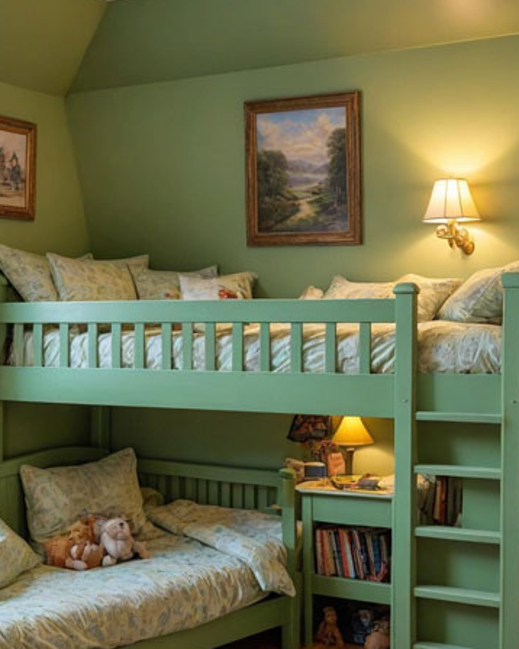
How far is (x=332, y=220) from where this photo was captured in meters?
4.37

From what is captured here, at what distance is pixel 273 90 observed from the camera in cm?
448

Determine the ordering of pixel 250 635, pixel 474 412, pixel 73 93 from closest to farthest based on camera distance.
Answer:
1. pixel 474 412
2. pixel 250 635
3. pixel 73 93

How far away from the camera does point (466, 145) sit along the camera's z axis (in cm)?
409

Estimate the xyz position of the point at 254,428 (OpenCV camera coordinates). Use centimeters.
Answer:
(-2, 47, 460)

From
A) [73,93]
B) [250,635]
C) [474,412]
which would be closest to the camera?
[474,412]

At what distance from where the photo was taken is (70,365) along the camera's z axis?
4.02m

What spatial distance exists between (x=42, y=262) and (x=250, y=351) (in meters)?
1.16

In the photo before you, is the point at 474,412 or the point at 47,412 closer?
the point at 474,412

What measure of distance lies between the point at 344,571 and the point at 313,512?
0.86 ft

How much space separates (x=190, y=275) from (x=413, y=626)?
1820 millimetres

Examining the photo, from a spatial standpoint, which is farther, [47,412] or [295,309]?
[47,412]

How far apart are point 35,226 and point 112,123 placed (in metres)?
0.63

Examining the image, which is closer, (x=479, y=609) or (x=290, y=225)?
(x=479, y=609)

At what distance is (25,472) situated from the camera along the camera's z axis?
13.8 feet

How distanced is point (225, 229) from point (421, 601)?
192 centimetres

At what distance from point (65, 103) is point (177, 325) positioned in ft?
4.84

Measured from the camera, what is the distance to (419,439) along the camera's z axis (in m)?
3.53

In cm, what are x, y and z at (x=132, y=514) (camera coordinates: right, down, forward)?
(-54, 81, 432)

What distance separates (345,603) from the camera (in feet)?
13.9

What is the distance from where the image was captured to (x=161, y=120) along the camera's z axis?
4.72 meters

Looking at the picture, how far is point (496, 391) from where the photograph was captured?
3.30m

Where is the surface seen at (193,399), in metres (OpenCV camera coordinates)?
(-0.24, 0.27, 3.72)
